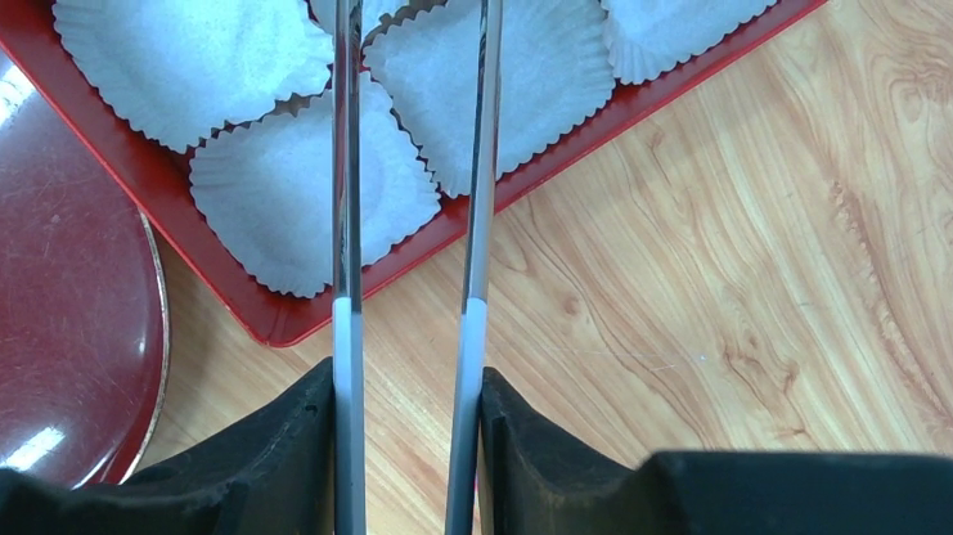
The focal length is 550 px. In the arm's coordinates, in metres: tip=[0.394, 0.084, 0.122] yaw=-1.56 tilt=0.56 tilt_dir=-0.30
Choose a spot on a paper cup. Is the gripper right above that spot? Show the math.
Paper cup: at (189, 63)
Going straight down, the gripper lands at: (378, 268)
Offset right in the picture ≈ -0.066 m
Offset up in the picture ≈ 0.085 m
Picture right, in the arm's axes = (cos(yaw), sin(yaw)) = (cos(-1.56), sin(-1.56)) = (0.011, -1.000)
Picture up, in the arm's axes = (-sin(yaw), cos(yaw)) = (1.000, 0.011)
Move = offset right × picture right + offset up × picture up = -0.066 × (0.011, -1.000) + 0.085 × (1.000, 0.011) = (0.084, 0.067) m
New position = tip + move = (0.394, 0.084) + (0.084, 0.067) = (0.478, 0.151) m
Length of the move = √(0.084² + 0.067²) = 0.107 m
Lined up (within 0.02 m)? 0.107 ≥ 0.02, so no
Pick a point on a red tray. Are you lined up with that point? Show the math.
Red tray: at (279, 318)
Going straight down, the gripper lands at: (378, 268)
Offset right in the picture ≈ -0.041 m
Offset up in the picture ≈ -0.007 m
Picture right, in the arm's axes = (cos(yaw), sin(yaw)) = (cos(-1.56), sin(-1.56)) = (0.011, -1.000)
Picture up, in the arm's axes = (-sin(yaw), cos(yaw)) = (1.000, 0.011)
Move = offset right × picture right + offset up × picture up = -0.041 × (0.011, -1.000) + (-0.007) × (1.000, 0.011) = (-0.007, 0.041) m
New position = tip + move = (0.394, 0.084) + (-0.007, 0.041) = (0.387, 0.125) m
Length of the move = √((-0.007)² + 0.041²) = 0.042 m
Lined up (within 0.02 m)? 0.042 ≥ 0.02, so no
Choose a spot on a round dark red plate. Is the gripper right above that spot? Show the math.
Round dark red plate: at (30, 315)
Going straight down, the gripper lands at: (378, 268)
Offset right in the picture ≈ -0.147 m
Offset up in the picture ≈ -0.010 m
Picture right, in the arm's axes = (cos(yaw), sin(yaw)) = (cos(-1.56), sin(-1.56)) = (0.011, -1.000)
Picture up, in the arm's axes = (-sin(yaw), cos(yaw)) = (1.000, 0.011)
Move = offset right × picture right + offset up × picture up = -0.147 × (0.011, -1.000) + (-0.010) × (1.000, 0.011) = (-0.012, 0.147) m
New position = tip + move = (0.394, 0.084) + (-0.012, 0.147) = (0.382, 0.231) m
Length of the move = √((-0.012)² + 0.147²) = 0.147 m
Lined up (within 0.02 m)? 0.147 ≥ 0.02, so no
